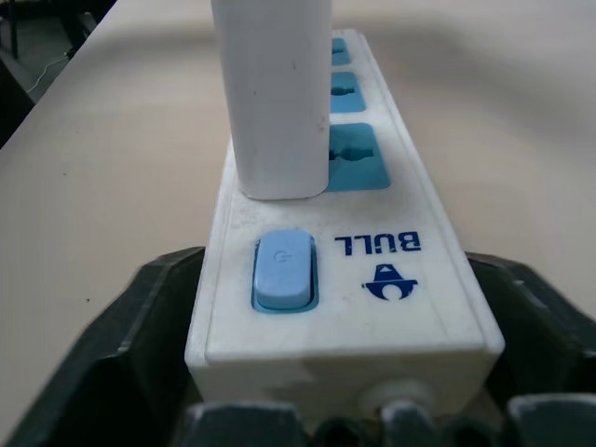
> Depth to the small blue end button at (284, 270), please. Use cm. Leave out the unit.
7
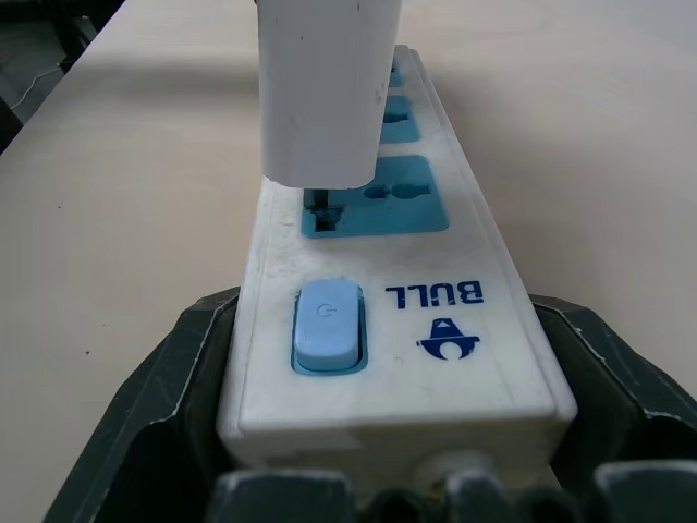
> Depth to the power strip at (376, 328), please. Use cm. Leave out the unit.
7
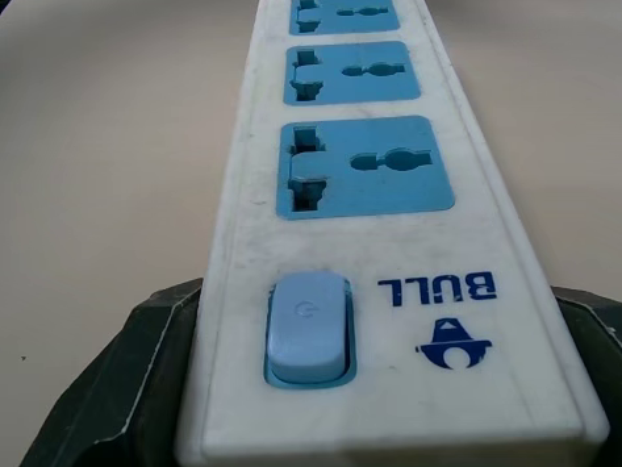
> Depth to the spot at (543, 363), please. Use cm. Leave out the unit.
6
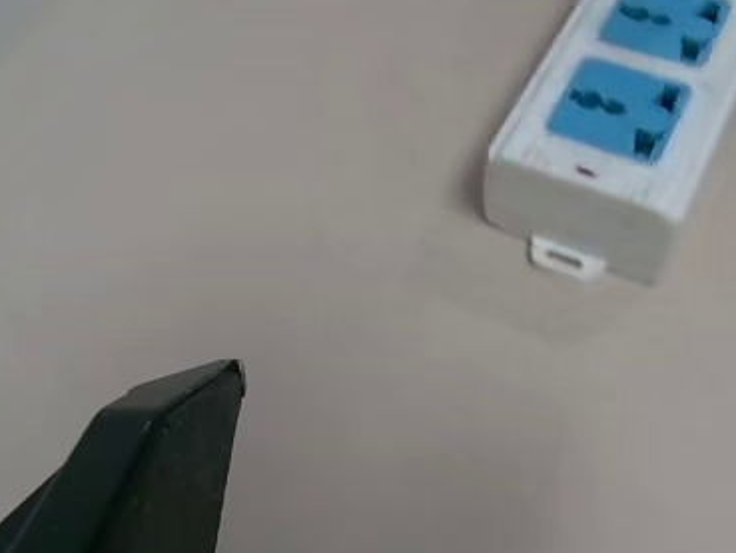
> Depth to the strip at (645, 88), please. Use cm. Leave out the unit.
22
